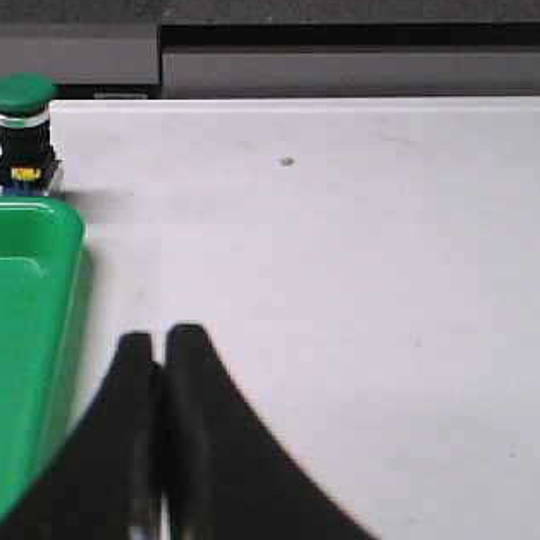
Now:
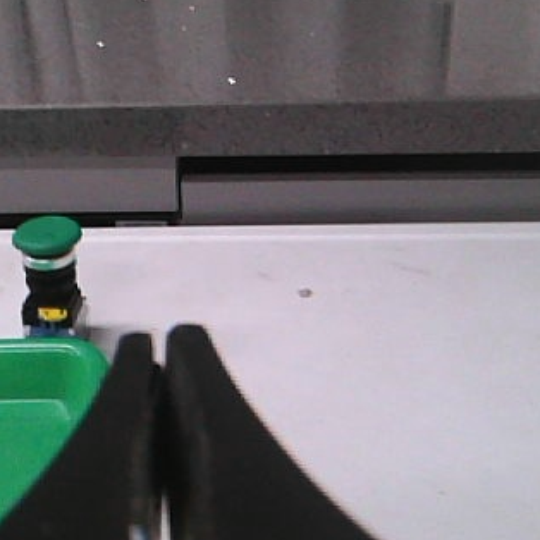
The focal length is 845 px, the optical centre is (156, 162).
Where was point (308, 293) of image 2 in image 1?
[289, 161]
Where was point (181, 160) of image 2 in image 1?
[162, 29]
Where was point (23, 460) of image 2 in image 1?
out of view
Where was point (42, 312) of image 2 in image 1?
[15, 171]
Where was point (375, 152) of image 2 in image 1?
[365, 21]
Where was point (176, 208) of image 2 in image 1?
[156, 81]
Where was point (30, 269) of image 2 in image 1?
[2, 127]
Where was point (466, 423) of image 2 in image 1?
[447, 282]
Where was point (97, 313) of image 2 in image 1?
[71, 178]
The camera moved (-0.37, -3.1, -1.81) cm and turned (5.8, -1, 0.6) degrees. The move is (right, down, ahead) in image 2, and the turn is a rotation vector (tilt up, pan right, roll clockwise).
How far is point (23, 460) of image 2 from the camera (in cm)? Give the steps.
In image 1: out of view, so can't triangulate
Depth ≈ 41.1 cm
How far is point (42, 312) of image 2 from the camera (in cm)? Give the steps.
In image 1: (15, 171)
Lens distortion: small
Without the rotation = (15, 171) rotated by (-5.8, 1, -0.6) degrees = (30, 258)
Shift in y = 258 - 312 = -54 px
Pixels from centre = 258 - 162 = 96 px
Depth = (focal length × move down - pixels from centre × move ahead) / shift = (845 × (-3.1) - 96 × (-1.81)) / (-54) = (-2619.5 - (-173.76)) / (-54) = -2445.74 / (-54) = 45.3 cm
